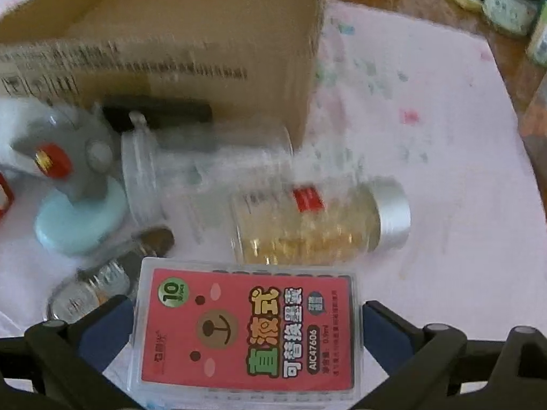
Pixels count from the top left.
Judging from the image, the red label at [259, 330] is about 71 millimeters long.
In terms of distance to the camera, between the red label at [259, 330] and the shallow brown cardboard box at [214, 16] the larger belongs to the shallow brown cardboard box.
